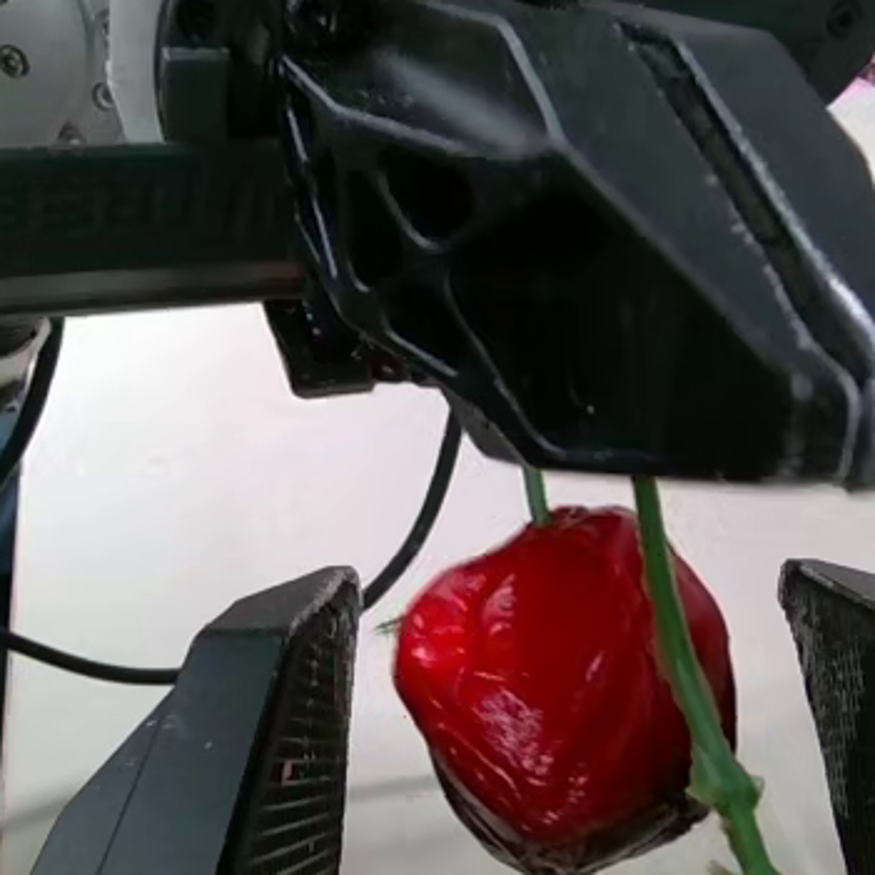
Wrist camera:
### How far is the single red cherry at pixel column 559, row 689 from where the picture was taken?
The camera is 79 mm from the single red cherry at pixel column 559, row 689.

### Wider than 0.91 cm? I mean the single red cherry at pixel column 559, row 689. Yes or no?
yes

